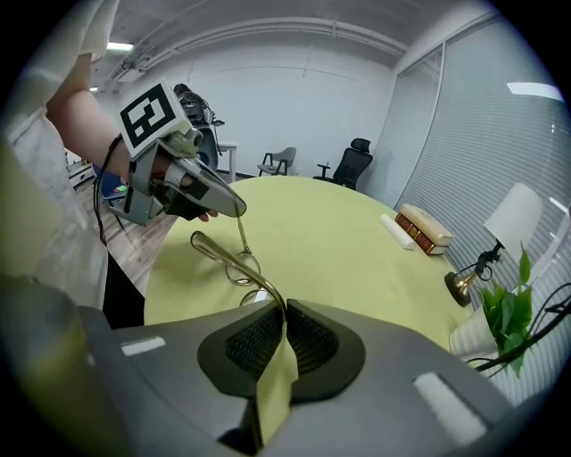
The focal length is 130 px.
Q: Which is more close to camera, point (367, 233) or point (391, 298)? Answer in a sentence.
A: Point (391, 298) is closer to the camera.
Q: Can you tell me whether point (242, 255) or point (184, 289) is closer to the camera? Answer in a sentence.
A: Point (184, 289) is closer.
Q: Looking at this photo, what's the depth of point (400, 291)? Tell me briefly.
A: Looks like 8.4 in.
Q: From where the camera sits, does point (376, 134) lie nearer than point (378, 278)? Return a boolean.
A: False
Q: what's the real distance point (242, 255) to point (367, 233)
Tell me briefly.
A: ~14.0 in
